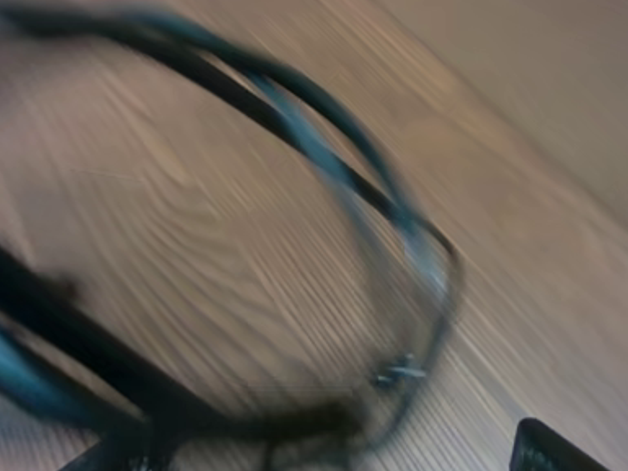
pixel (555,468) range from camera (mm): 73
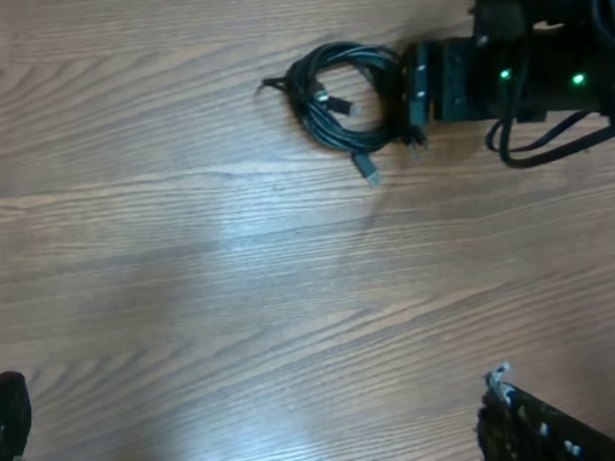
pixel (106,148) range from camera (mm): 426
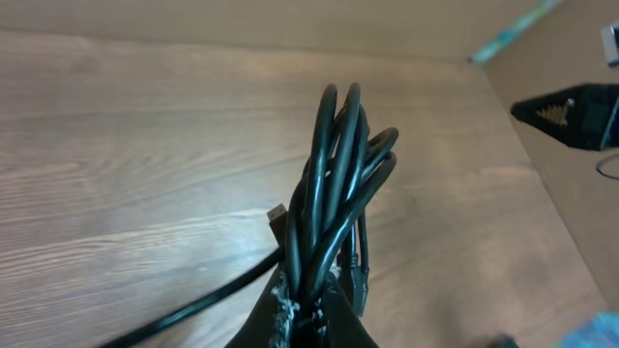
pixel (554,16) range from camera (mm): 868
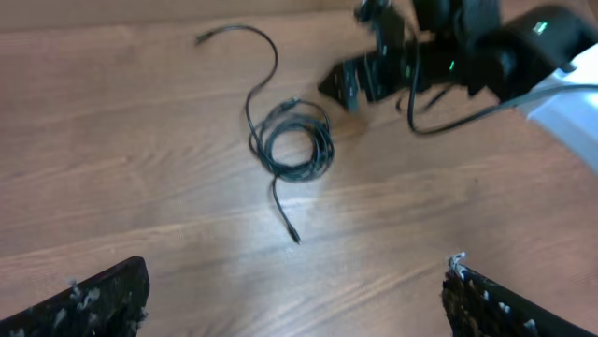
pixel (170,288) range from camera (mm): 462
